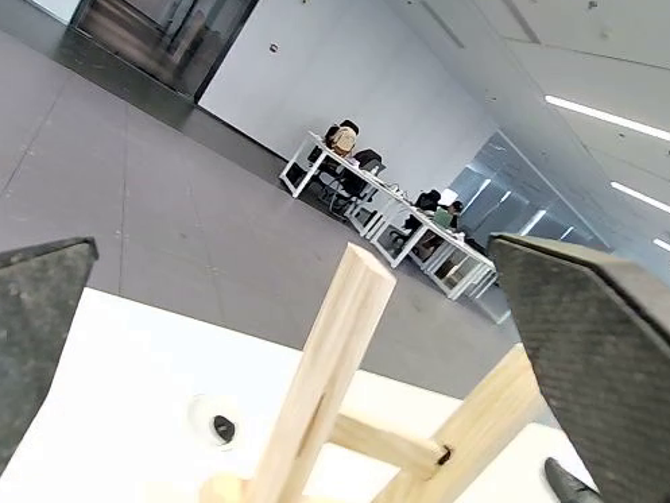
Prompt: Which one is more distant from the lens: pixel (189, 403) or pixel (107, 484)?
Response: pixel (189, 403)

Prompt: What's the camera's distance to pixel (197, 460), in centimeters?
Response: 32.8

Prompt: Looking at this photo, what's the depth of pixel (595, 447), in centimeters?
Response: 6.4

